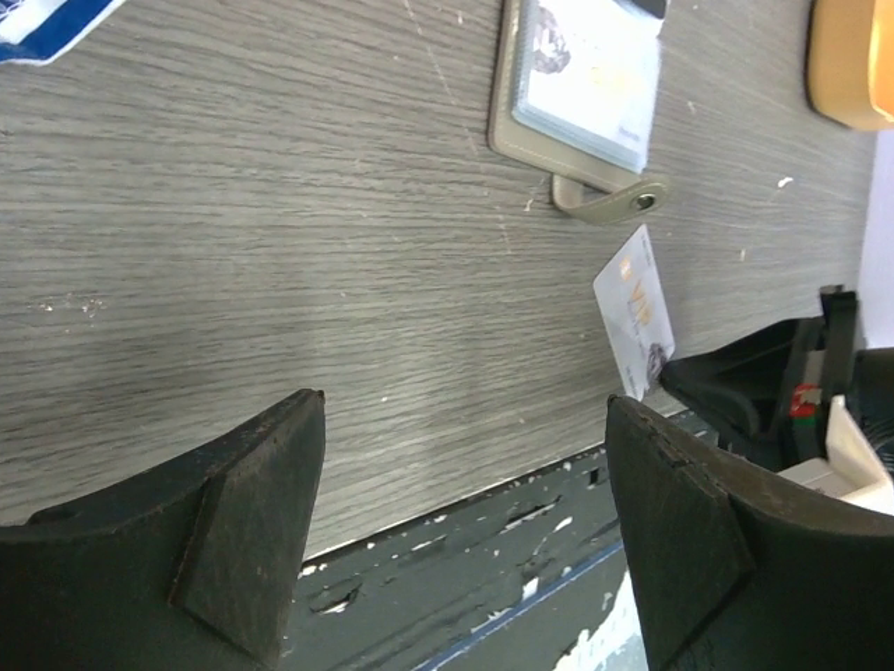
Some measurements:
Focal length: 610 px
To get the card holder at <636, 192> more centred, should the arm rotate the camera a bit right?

Yes

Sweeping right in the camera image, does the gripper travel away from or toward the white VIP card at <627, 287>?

Toward

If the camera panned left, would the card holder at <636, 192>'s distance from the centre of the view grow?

Yes

